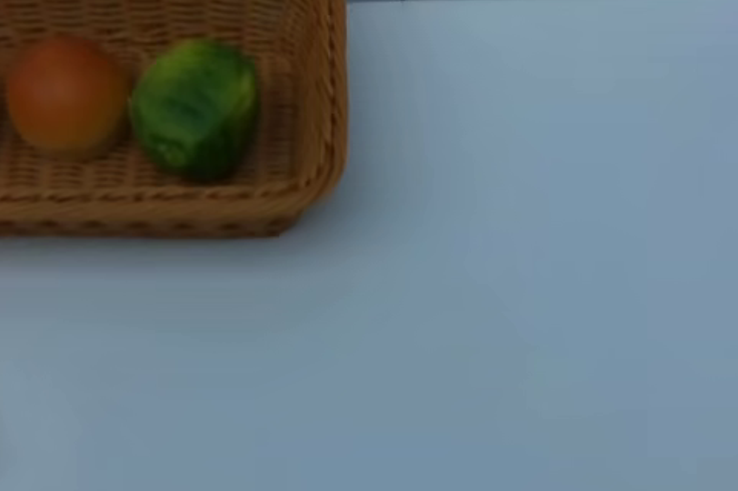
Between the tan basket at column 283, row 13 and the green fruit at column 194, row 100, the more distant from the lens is the tan basket.
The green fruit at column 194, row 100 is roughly six centimetres across.
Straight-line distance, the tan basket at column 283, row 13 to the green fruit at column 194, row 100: eleven centimetres.
